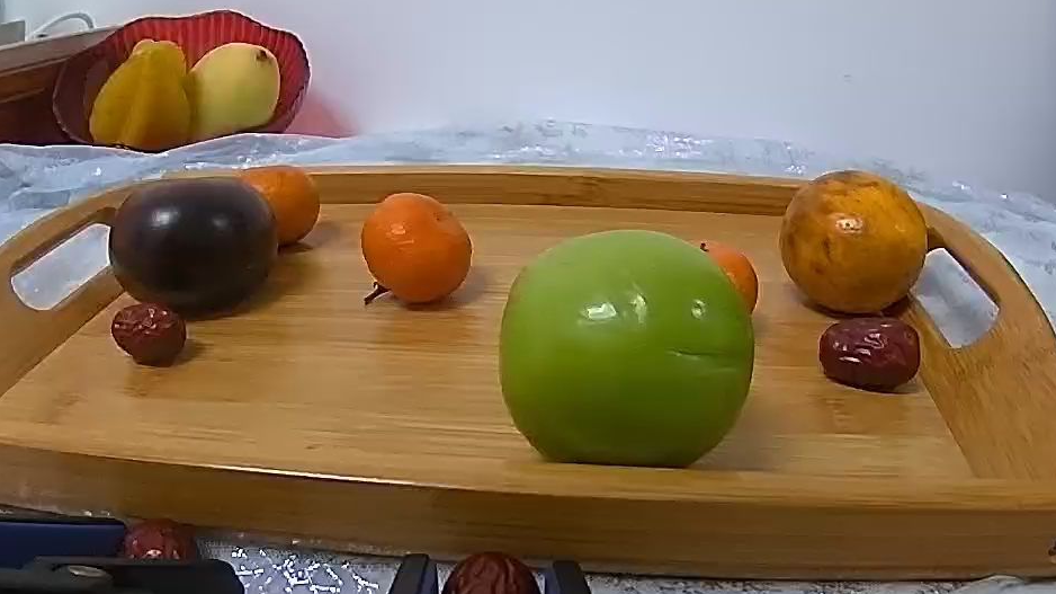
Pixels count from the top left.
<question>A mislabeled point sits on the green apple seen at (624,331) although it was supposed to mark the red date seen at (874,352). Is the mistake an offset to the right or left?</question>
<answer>left</answer>
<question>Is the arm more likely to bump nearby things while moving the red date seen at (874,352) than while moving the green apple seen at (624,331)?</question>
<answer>no</answer>
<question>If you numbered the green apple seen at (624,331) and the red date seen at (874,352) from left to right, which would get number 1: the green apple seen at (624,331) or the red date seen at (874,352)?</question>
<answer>the green apple</answer>
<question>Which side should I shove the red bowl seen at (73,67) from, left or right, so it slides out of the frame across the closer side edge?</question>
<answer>right</answer>
